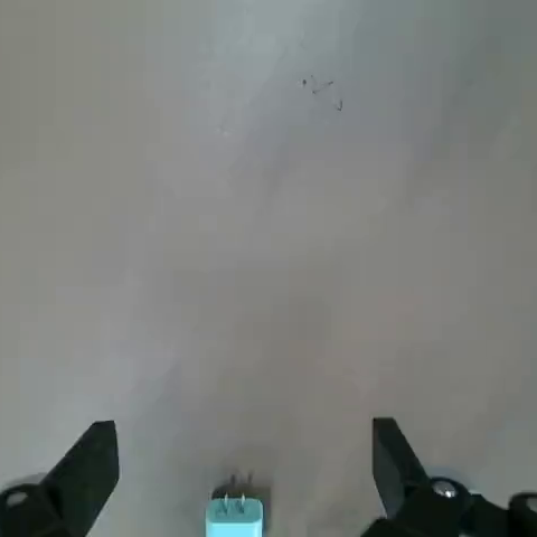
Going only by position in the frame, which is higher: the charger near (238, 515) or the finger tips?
The finger tips
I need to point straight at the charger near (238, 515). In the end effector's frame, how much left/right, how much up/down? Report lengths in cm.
1.7cm to the left / 14.7cm down
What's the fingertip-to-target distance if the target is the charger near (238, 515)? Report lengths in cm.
Approx. 21.1cm
